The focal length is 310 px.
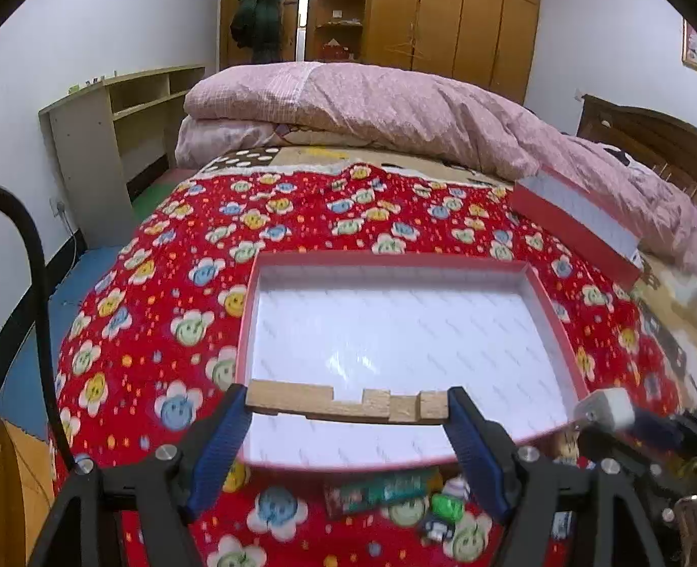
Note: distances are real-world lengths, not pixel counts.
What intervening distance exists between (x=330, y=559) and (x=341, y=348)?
0.161 meters

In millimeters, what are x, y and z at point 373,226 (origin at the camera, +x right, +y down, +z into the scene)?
(30, -67, 365)

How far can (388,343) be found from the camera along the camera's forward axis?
25.0cm

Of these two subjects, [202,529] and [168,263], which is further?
[168,263]

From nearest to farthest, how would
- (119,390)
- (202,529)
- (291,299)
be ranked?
(202,529), (119,390), (291,299)

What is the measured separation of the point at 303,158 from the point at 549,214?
1.591 feet

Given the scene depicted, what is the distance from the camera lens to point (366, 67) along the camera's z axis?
0.747 m

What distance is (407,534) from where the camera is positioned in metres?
0.153

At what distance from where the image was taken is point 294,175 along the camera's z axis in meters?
0.508

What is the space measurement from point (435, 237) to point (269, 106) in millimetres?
530

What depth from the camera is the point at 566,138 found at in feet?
2.220

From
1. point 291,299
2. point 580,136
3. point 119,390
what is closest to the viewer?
point 119,390

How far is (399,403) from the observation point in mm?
105

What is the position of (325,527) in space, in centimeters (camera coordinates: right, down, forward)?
(-1.4, 15.6, 15.4)

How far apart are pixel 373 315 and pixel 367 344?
1.20 inches

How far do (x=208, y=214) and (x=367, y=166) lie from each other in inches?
10.72

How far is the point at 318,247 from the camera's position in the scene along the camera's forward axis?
336mm

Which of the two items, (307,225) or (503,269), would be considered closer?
(503,269)

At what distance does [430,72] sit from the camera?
2.260 m

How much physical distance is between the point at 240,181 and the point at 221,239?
0.181m

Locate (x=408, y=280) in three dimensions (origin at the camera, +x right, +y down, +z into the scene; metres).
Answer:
(0.057, -0.003, 0.296)

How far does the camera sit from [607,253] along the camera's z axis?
0.372m
